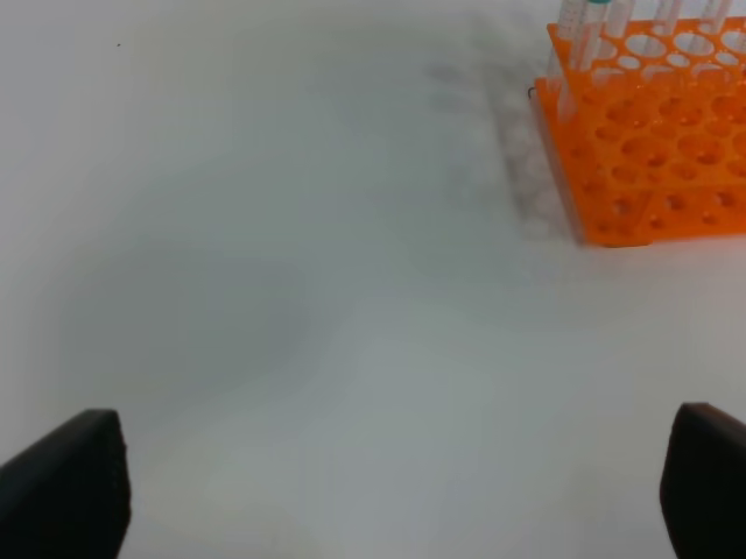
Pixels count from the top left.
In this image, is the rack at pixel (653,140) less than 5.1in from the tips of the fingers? No.
